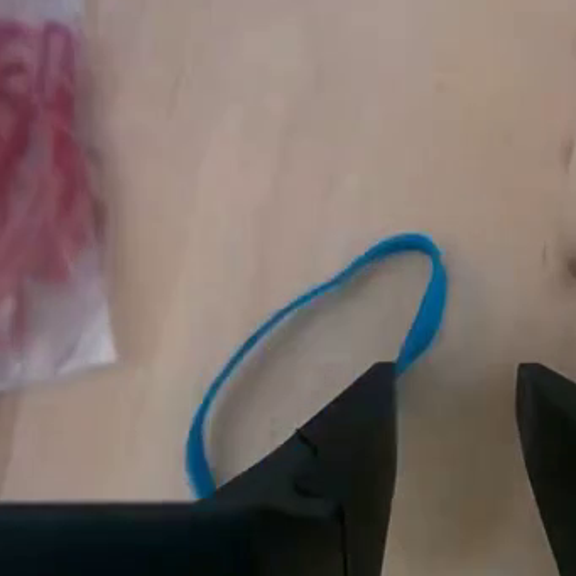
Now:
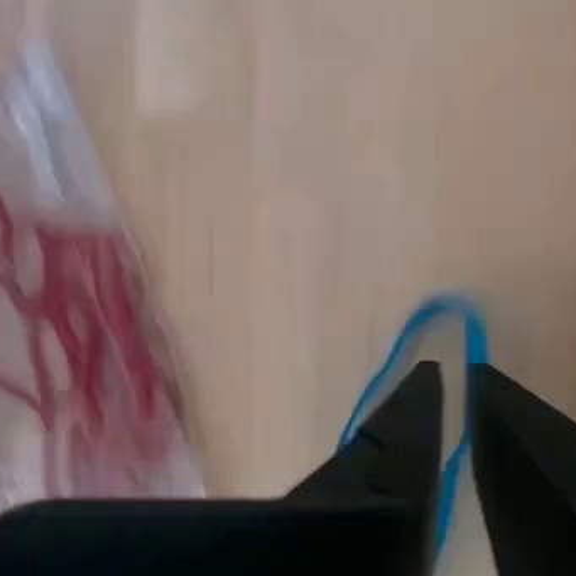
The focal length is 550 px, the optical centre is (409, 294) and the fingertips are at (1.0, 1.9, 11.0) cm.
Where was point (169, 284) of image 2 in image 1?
[120, 101]
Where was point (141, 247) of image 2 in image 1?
[97, 61]
